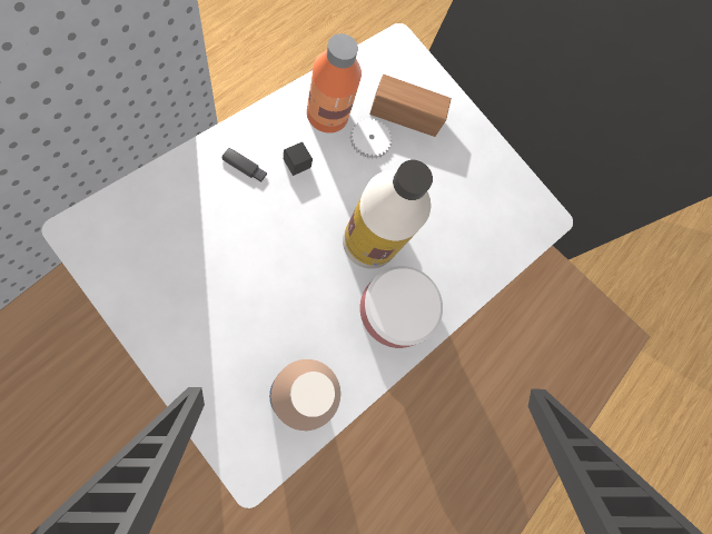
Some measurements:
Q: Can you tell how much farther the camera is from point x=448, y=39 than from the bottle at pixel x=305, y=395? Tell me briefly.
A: 23.6 in farther.
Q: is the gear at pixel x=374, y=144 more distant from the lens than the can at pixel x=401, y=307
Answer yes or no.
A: yes
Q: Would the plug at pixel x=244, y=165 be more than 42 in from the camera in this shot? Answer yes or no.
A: no
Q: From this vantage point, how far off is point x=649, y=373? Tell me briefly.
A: 52.2 in from the camera.
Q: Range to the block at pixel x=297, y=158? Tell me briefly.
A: It's about 20.6 in away.
